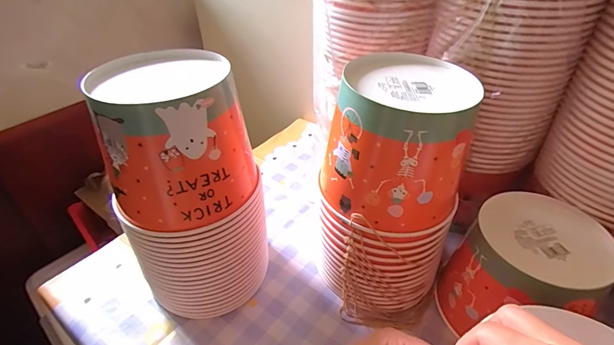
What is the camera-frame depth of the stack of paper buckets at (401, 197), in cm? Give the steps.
Opposite edges: (419, 55), (360, 305)
Real span across the view ≈ 29.5 cm
Span in pixels = √((419 − 360)² + (305 − 55)²) = 257 px
Focal length ≈ 360 px
Depth = focal length × real span / span in pixels = 360 × 29.5 / 257 = 41.3 cm
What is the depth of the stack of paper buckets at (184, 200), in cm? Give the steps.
Opposite edges: (147, 52), (220, 316)
Real span across the view ≈ 31.9 cm
Span in pixels = √((220 − 147)² + (316 − 52)²) = 274 px
Depth = focal length × real span / span in pixels = 360 × 31.9 / 274 = 41.9 cm
